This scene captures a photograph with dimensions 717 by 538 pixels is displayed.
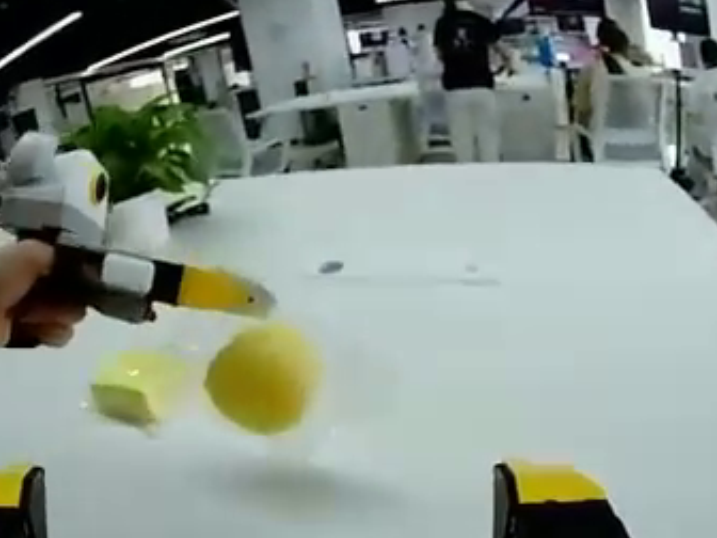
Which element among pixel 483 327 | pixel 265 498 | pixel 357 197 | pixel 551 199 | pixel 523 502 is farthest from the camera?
pixel 357 197

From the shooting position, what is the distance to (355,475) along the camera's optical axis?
34.2 cm

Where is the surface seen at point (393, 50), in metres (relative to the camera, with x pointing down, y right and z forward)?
(-2.811, 0.554, 5.370)

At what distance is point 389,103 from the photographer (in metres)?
3.155

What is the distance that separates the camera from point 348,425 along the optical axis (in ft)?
1.288

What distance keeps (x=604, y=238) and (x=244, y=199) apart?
85.4 centimetres

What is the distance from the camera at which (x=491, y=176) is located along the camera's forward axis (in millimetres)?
1013

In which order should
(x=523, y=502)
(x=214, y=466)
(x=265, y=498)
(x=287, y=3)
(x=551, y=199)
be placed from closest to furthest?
(x=523, y=502)
(x=265, y=498)
(x=214, y=466)
(x=551, y=199)
(x=287, y=3)

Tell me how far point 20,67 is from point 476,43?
18.827ft

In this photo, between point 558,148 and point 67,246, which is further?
point 558,148

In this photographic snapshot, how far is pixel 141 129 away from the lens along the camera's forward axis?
2.521 ft

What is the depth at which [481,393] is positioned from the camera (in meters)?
0.408

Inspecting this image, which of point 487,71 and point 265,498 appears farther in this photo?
point 487,71

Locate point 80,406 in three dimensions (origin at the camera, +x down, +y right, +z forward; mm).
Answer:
(165, -320, 438)

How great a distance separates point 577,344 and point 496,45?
2744mm

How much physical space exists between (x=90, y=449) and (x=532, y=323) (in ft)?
1.645

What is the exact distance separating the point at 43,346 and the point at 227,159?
3.074m

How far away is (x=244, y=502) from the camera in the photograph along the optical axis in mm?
320

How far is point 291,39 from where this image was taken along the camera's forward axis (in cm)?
515.8

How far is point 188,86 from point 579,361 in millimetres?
5707

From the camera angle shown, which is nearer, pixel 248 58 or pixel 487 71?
pixel 487 71

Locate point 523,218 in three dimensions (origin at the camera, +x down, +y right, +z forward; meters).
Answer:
(-0.088, 0.298, 0.767)

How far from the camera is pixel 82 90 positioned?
4.661 m
